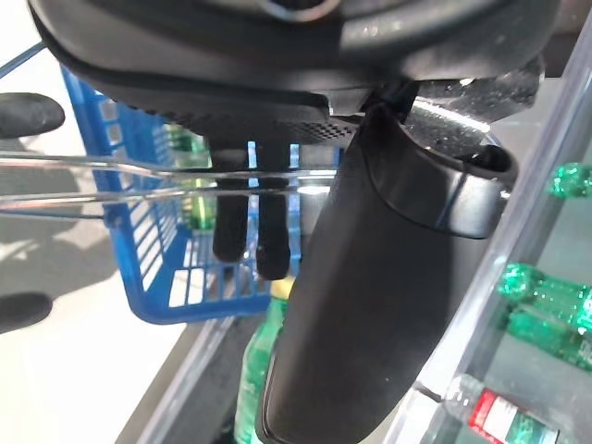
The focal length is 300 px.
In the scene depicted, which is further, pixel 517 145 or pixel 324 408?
pixel 517 145

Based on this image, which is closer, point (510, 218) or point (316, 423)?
point (316, 423)

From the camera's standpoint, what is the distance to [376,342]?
0.308ft

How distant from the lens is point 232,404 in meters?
0.745

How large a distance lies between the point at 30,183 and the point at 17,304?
21.2cm

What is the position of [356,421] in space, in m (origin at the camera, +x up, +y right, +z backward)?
(-0.077, 0.020, -0.111)

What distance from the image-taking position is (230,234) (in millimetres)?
141

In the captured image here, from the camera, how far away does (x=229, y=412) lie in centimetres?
74.7

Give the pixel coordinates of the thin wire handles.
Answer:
(120, 196)

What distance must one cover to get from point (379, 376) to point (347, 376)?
0.011m

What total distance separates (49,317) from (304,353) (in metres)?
0.658

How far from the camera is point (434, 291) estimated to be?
85 millimetres

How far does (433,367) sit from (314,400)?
406 millimetres

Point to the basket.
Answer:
[139, 267]

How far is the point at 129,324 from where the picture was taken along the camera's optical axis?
63.7cm

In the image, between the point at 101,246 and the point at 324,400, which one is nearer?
the point at 324,400

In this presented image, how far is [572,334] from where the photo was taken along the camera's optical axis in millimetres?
514

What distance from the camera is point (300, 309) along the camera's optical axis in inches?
4.03

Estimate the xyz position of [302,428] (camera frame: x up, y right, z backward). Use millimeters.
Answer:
(-84, 0, -118)
